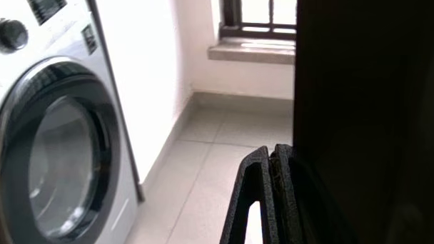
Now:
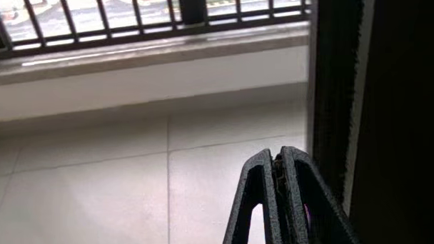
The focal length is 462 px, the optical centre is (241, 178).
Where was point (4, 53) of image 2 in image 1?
[233, 31]
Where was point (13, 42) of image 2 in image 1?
[243, 23]
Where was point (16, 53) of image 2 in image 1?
[244, 34]
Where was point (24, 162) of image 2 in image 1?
[226, 135]
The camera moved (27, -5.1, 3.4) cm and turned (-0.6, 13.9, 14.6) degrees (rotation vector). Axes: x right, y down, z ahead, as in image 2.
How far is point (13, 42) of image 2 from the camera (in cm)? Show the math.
Match in image 1: (243, 23)
Lens distortion: small
Without the rotation = (243, 23) rotated by (0.6, -13.9, -14.6) degrees = (88, 31)
Disparity in x = 88 - 13 = 75 px
Pixels from centre = 88 - 241 = -153 px
Depth = (focal length * move right - pixels from centre * move ahead) / disparity = (462 * 27 - (-153) * 3.4) / 75 = (12474 - (-520.2)) / 75 = 12994.2 / 75 = 173.3 cm
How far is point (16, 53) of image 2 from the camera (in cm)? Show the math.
Match in image 1: (244, 34)
Lens distortion: small
Without the rotation = (244, 34) rotated by (0.6, -13.9, -14.6) degrees = (92, 42)
Disparity in x = 92 - 16 = 76 px
Pixels from centre = 92 - 241 = -149 px
Depth = (focal length * move right - pixels from centre * move ahead) / disparity = (462 * 27 - (-149) * 3.4) / 76 = (12474 - (-506.6)) / 76 = 12980.6 / 76 = 170.8 cm
